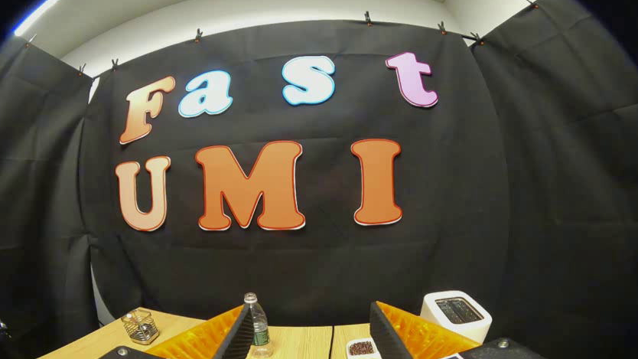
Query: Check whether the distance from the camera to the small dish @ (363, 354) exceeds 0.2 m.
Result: Yes.
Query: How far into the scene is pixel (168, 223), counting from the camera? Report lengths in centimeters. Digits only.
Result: 71.1
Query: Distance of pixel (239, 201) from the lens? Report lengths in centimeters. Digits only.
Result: 73.0
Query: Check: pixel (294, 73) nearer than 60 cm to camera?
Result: No.
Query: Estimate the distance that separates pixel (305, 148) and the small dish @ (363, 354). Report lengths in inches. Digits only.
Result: 26.9
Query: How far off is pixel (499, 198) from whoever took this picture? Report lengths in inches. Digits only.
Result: 28.6
